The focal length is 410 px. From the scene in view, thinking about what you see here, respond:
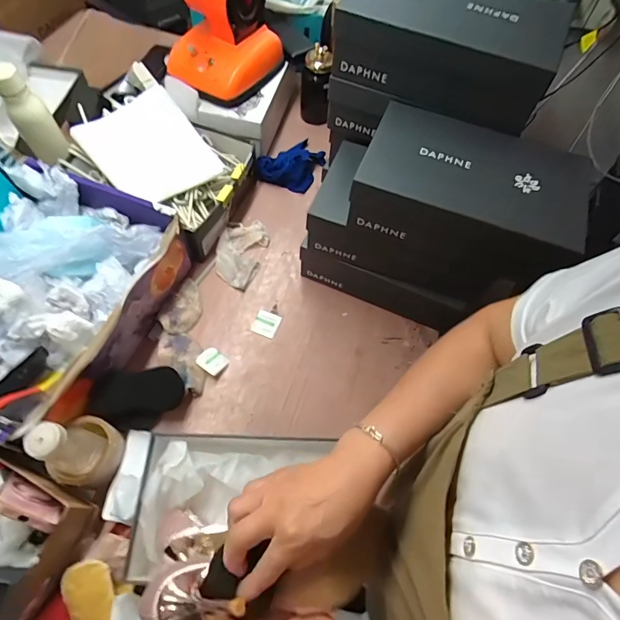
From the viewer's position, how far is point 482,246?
1.784ft

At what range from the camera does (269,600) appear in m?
0.349

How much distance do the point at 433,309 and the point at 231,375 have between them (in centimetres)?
36.3

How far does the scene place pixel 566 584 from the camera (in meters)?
0.212

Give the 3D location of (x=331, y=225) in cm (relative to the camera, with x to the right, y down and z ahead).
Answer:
(3.3, -13.2, 64.1)

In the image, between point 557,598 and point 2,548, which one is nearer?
point 557,598

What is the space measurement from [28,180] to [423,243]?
64.0cm

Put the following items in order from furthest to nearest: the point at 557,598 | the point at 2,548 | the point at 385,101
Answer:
1. the point at 385,101
2. the point at 2,548
3. the point at 557,598

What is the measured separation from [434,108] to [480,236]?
0.724 feet

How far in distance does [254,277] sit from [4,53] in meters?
0.756

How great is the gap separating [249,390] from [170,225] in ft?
0.988

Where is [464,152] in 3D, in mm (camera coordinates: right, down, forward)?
(212, -217, 570)

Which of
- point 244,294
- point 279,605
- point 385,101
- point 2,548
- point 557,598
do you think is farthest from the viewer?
point 244,294

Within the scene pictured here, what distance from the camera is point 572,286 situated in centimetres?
30.2

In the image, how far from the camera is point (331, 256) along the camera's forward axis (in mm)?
708

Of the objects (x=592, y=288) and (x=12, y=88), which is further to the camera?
(x=12, y=88)

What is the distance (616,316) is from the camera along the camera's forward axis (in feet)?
0.800

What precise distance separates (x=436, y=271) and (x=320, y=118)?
0.561 metres

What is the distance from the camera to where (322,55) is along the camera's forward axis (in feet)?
2.892

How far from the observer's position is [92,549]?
0.544m

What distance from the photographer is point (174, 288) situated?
30.40 inches

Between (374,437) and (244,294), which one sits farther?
(244,294)

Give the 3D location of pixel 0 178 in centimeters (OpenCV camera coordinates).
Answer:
(-49.3, -21.0, 65.9)
